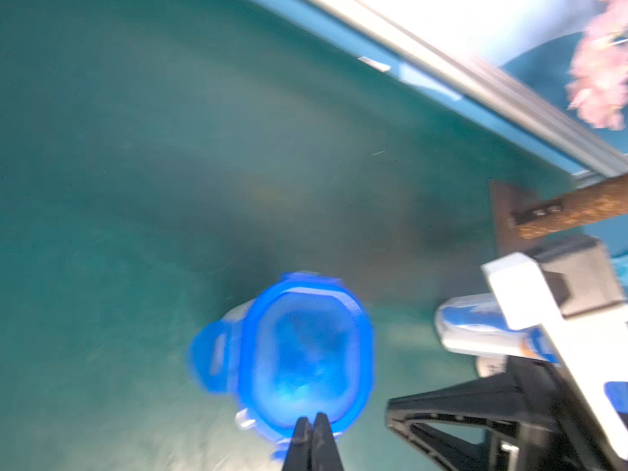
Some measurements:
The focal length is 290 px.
### Could you estimate how far pixel (405, 192) is from the camera?
A: 203 millimetres B: 406 millimetres
B: 406 millimetres

### how far away is pixel (323, 263) from the camera in this shot
A: 177 millimetres B: 1133 millimetres C: 610 millimetres D: 328 millimetres
D: 328 millimetres

### What's the z-distance of pixel (339, 211) from the camera?
A: 164 millimetres B: 1627 millimetres C: 352 millimetres D: 757 millimetres
C: 352 millimetres

### Range to pixel (160, 468)?
A: 709 millimetres B: 328 millimetres C: 482 millimetres D: 223 millimetres
D: 223 millimetres

### the depth at pixel (245, 434)?
A: 82 millimetres B: 46 millimetres C: 255 millimetres D: 144 millimetres
C: 255 millimetres

### Can you tell me which is farther away, pixel (59, 231) or pixel (613, 181)?
A: pixel (613, 181) B: pixel (59, 231)
A: pixel (613, 181)

### Distance of pixel (405, 192) relative to pixel (339, 211)?
A: 114 millimetres B: 66 millimetres C: 38 millimetres
A: 114 millimetres

